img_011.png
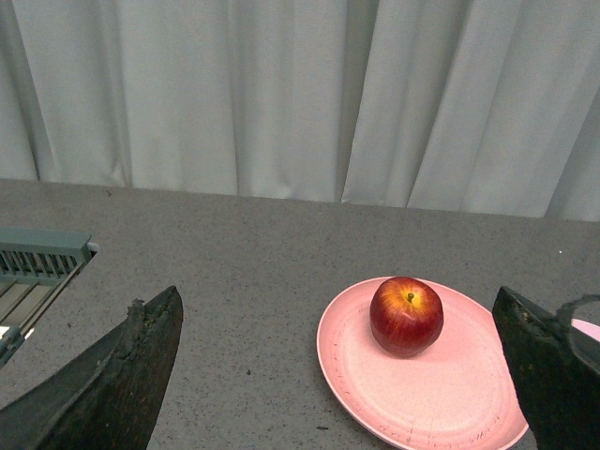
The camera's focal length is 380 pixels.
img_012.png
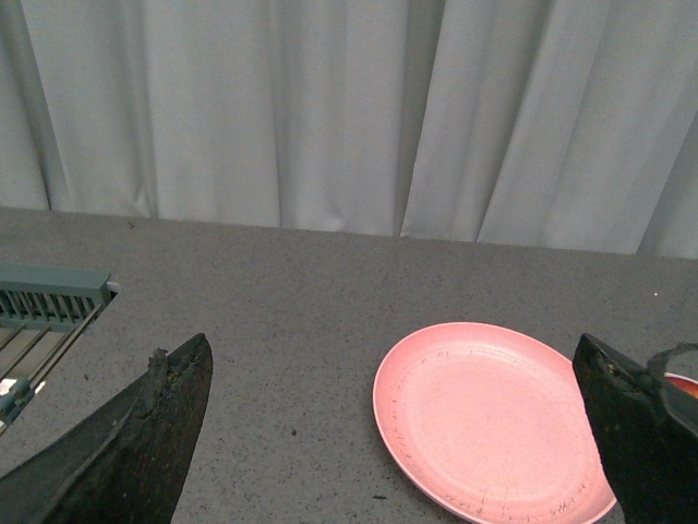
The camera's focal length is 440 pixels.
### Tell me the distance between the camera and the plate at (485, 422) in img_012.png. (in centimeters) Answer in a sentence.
The plate at (485, 422) in img_012.png is at a depth of 41.0 cm.

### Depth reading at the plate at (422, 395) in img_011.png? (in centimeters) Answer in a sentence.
Relative to the camera, the plate at (422, 395) in img_011.png sits at a depth of 37.8 cm.

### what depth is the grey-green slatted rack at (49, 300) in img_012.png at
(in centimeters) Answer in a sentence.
The grey-green slatted rack at (49, 300) in img_012.png is at a depth of 57.0 cm.

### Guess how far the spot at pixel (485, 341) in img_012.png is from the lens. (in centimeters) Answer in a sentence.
The spot at pixel (485, 341) in img_012.png sits 48.6 cm from the camera.

